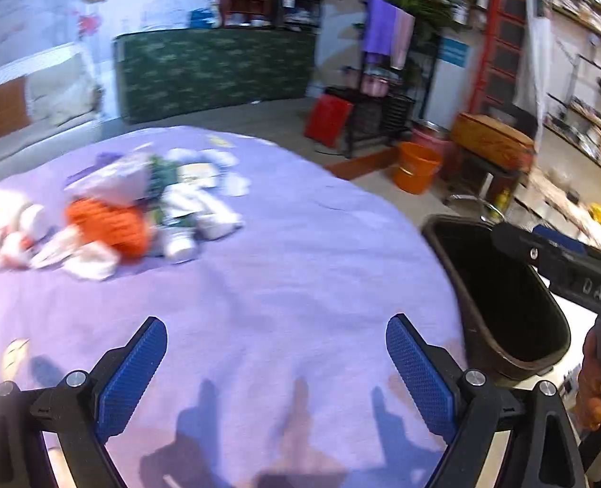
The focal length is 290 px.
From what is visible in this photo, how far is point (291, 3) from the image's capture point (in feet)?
6.995

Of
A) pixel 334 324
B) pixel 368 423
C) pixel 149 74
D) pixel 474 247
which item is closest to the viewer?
pixel 368 423

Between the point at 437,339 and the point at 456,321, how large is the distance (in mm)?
40

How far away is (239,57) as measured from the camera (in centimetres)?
210.5

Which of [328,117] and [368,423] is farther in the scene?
[328,117]

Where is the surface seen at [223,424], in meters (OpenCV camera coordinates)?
(-0.045, 0.111, 0.149)

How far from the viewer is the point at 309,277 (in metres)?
0.257

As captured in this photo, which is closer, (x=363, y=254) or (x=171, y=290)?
(x=171, y=290)

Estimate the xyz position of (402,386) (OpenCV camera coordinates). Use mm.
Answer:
(76, 103, 186)

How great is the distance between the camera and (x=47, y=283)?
208 millimetres

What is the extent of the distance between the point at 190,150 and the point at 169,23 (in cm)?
250.3

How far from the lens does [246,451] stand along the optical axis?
139 mm

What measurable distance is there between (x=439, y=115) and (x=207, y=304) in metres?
2.471

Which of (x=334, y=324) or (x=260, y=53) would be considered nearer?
(x=334, y=324)

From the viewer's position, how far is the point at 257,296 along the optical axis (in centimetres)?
23.5

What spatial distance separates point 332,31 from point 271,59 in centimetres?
75.0

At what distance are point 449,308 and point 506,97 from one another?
202.1 centimetres

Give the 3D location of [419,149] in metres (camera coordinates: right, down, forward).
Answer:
(0.807, -0.624, 1.771)

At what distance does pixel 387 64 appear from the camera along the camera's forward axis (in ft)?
4.795

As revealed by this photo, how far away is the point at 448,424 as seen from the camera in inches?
2.38

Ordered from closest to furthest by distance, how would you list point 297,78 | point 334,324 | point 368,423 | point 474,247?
point 368,423 → point 334,324 → point 474,247 → point 297,78

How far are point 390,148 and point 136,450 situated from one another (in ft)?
7.000

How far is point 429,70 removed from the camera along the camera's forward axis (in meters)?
1.896
